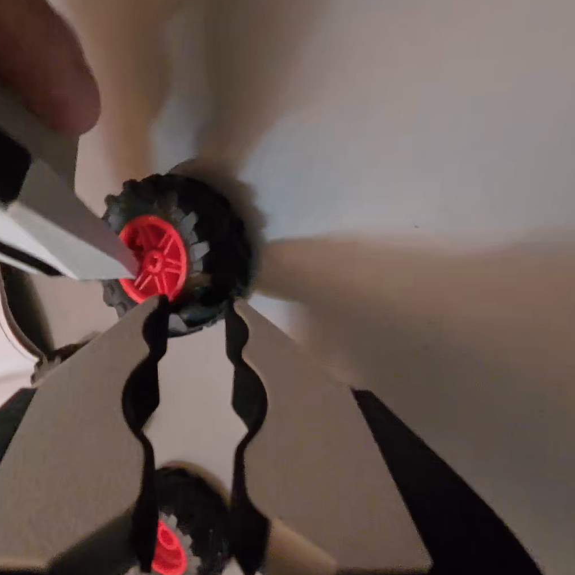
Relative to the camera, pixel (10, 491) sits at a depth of 2.5 inches.
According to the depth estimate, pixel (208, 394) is 7.1 inches from the camera.
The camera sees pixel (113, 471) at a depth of 2.7 inches.
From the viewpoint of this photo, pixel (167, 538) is 7.4 inches away.
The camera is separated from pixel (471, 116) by 5.2 inches.
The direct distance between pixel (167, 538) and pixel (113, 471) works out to 5.8 inches.
